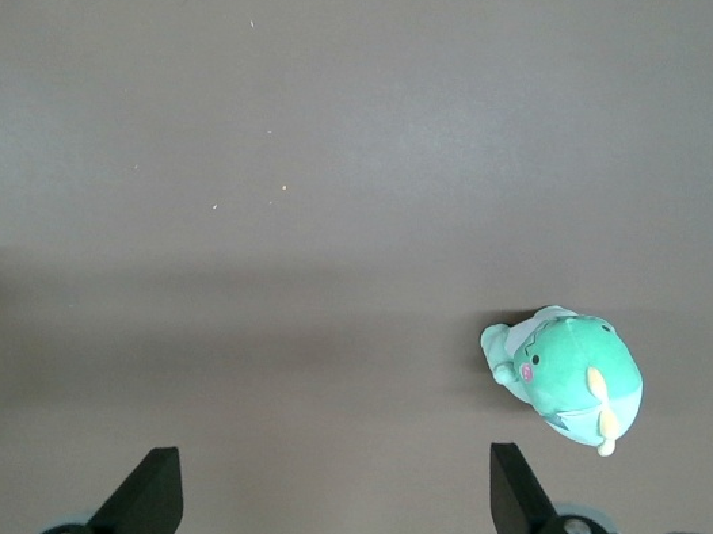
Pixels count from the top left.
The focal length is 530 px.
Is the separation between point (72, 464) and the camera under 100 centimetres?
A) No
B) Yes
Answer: B
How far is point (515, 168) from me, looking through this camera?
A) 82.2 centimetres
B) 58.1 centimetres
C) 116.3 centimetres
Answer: B
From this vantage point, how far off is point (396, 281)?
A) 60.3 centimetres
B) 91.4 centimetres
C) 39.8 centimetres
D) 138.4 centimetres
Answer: A
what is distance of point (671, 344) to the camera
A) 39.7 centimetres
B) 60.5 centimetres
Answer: B
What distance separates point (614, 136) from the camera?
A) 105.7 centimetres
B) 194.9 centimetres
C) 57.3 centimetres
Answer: C
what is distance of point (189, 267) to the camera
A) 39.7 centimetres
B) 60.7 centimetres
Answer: B
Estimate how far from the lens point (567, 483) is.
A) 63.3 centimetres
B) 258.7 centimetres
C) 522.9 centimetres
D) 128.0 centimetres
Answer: A
